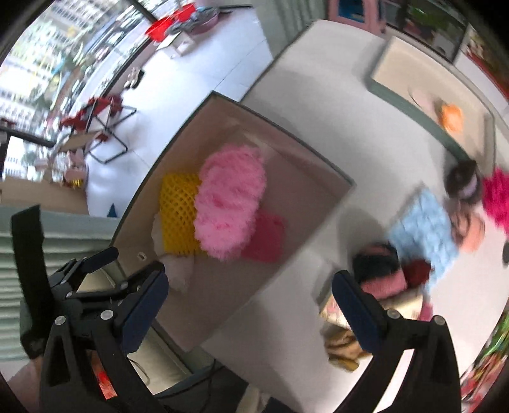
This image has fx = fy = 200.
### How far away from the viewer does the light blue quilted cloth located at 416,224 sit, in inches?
About 8 in.

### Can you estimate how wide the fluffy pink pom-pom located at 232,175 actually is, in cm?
About 8 cm.

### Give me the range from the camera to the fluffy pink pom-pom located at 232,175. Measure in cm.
About 22 cm.

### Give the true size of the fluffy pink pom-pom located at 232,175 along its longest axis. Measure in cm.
About 14 cm.

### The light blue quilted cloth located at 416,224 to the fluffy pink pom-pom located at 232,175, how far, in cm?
About 26 cm.

